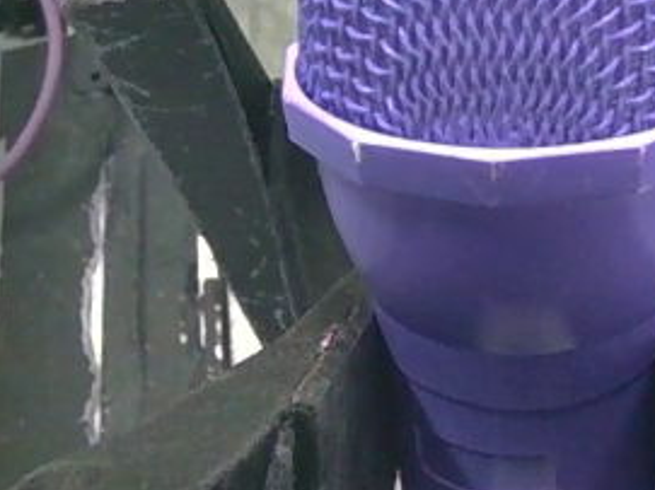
Distance of point x=530, y=271 from the lens, in centimetres?

10cm

Is the gap between the camera and point x=358, y=336 smaller than 20cm? Write 1 for yes and 0 for no.

1

Give me the range from the camera to point x=95, y=329. Give it in centimetres.

59cm

Tell me the distance from the camera to point x=373, y=307. Give it in centimetres.

12cm

